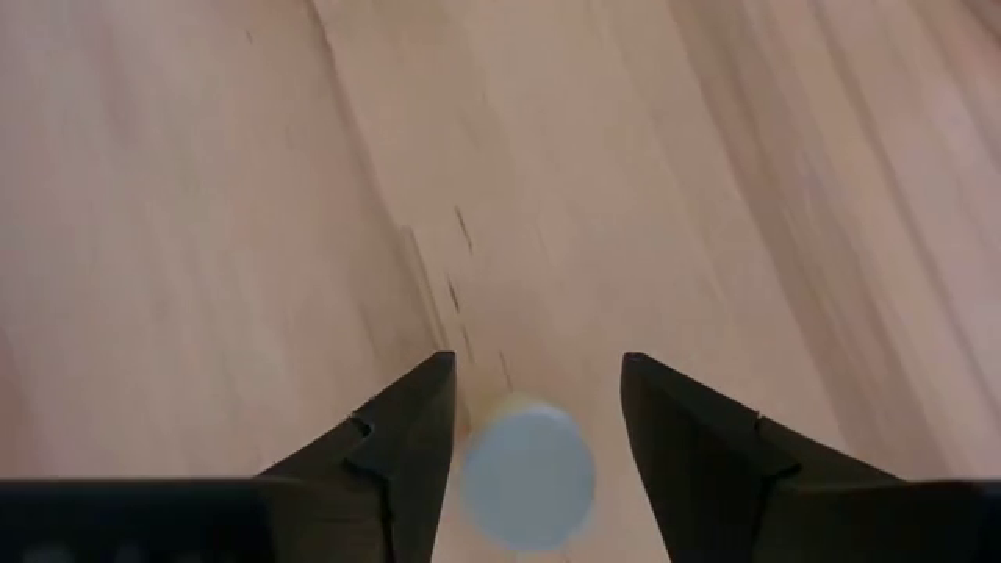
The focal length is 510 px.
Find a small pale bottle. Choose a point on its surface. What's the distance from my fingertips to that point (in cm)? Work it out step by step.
Where the fingertips would meet: pixel (545, 370), depth ≈ 10.9 cm
Small pale bottle: pixel (529, 473), depth ≈ 10.0 cm
Ahead = object depth - fingertip depth = 10.0 - 10.9 = -0.9 cm
Right of the fingertips ≈ -0.4 cm
Down from the fingertips ≈ 1.9 cm
Straight-line distance = √(ahead² + right² + down²) = √((-0.9)² + (-0.4)² + 1.9²) = 2.1 cm
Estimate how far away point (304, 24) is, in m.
0.18
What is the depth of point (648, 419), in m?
0.09
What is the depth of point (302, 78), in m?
0.17
